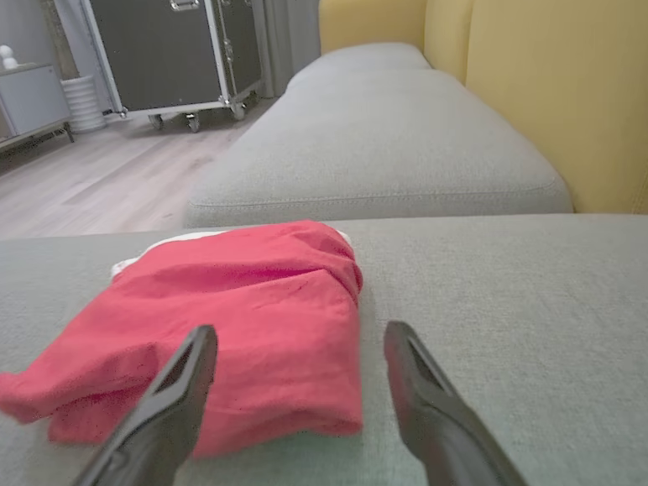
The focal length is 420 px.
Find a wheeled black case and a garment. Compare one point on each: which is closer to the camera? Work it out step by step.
Wheeled black case: at (169, 15), depth: about 225.8 cm
Garment: at (263, 281), depth: about 22.0 cm
Comparison: 22.0 < 225.8
Answer: garment
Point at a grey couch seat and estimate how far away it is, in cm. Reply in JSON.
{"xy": [624, 331], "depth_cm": 22.9}
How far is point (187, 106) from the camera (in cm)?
253.4
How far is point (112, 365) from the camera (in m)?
0.171
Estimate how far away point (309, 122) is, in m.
0.829
